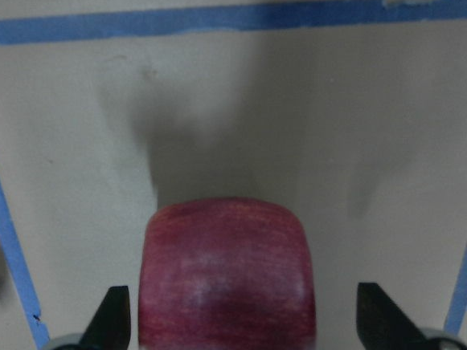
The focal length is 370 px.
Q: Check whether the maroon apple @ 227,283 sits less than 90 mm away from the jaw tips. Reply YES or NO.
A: YES
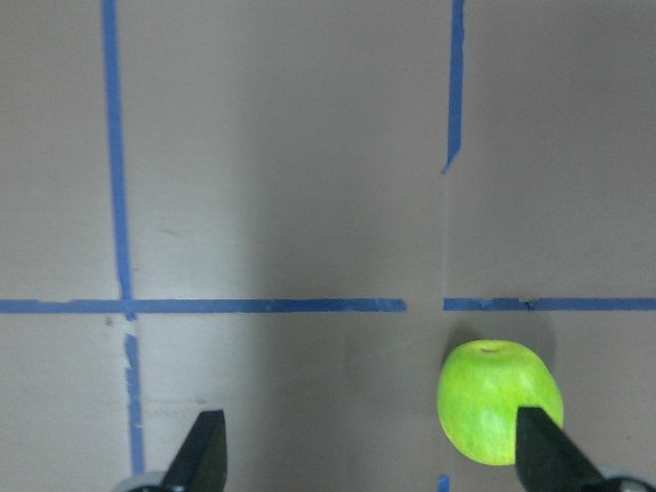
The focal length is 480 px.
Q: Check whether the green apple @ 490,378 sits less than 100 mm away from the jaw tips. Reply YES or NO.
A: NO
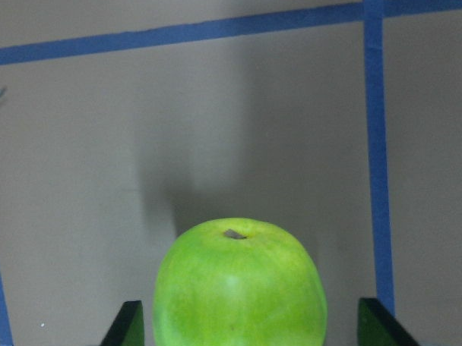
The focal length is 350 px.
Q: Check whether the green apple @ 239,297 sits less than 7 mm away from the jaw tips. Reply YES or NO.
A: NO
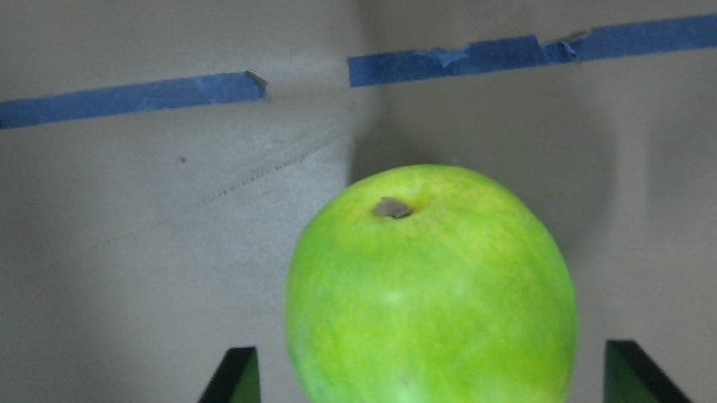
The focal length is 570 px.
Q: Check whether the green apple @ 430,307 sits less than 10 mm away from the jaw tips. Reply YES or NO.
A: NO
